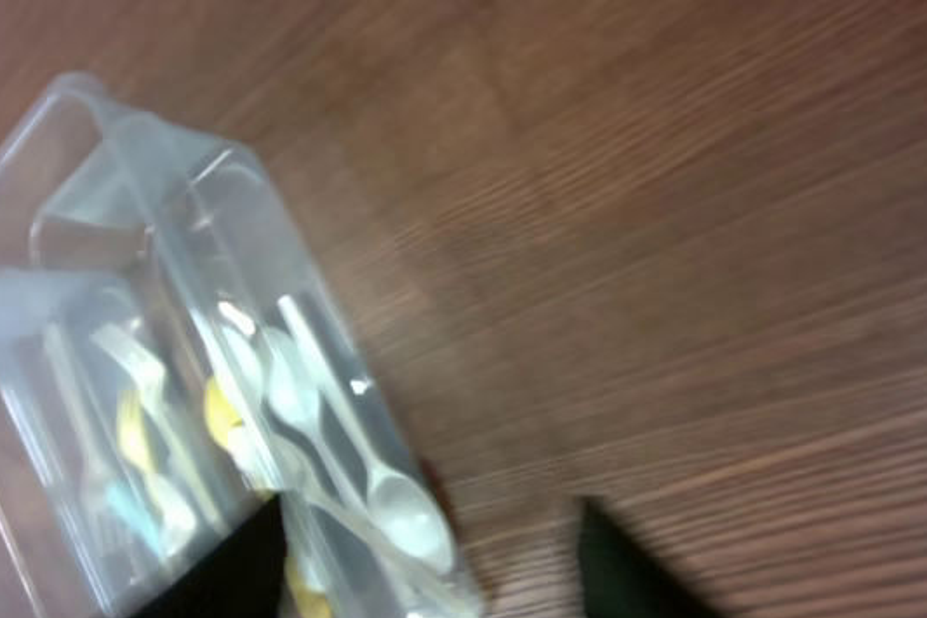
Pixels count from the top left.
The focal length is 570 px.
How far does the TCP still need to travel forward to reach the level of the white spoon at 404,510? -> 0.15m
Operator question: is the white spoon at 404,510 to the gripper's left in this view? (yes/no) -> yes
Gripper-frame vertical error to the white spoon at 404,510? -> 0.14m down
